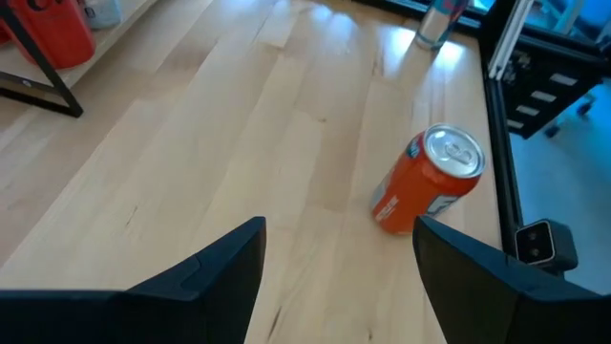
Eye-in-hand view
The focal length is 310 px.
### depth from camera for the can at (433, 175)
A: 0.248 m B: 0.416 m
A

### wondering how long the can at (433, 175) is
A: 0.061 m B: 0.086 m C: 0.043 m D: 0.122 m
D

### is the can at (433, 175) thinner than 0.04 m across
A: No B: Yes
A

